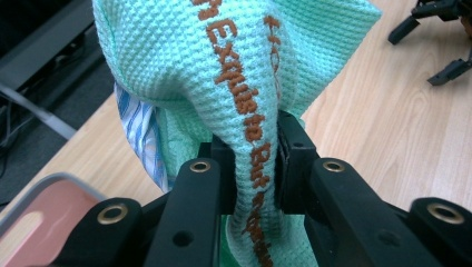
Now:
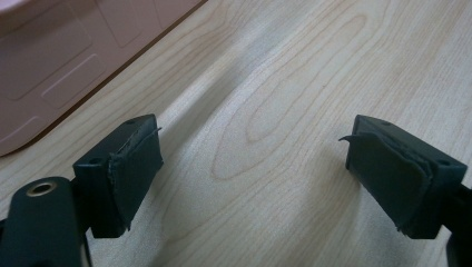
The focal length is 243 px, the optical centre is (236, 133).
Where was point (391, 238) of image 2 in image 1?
out of view
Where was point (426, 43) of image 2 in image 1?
out of view
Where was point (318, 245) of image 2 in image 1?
out of view
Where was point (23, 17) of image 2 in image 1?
out of view
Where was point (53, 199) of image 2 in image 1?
on the gripper
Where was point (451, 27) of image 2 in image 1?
out of view
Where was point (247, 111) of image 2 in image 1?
out of view
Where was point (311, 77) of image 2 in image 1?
out of view
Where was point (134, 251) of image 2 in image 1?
out of view
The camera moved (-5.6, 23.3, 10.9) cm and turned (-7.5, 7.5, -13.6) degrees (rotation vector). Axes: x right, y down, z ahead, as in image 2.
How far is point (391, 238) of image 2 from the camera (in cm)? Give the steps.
Match in image 1: out of view, so can't triangulate
Depth ≈ 9.0 cm
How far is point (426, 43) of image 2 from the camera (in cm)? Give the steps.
Match in image 1: out of view, so can't triangulate
Depth ≈ 13.1 cm
